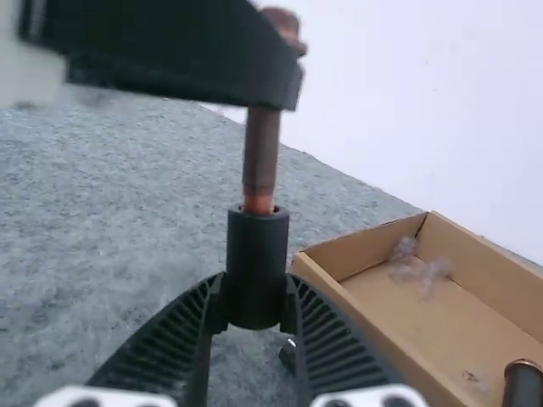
[request] the spot at pixel (486, 300) further from lens than the black sleeve at (255, 255)
[reply] yes
[request] need distance the black sleeve at (255, 255) to the spot at pixel (474, 126)
[reply] ~0.355 m
[request] depth of the spot at pixel (474, 126)
[reply] ~0.388 m
[request] Estimate how far from the lens the spot at pixel (172, 323) is.
[reply] ~0.096 m
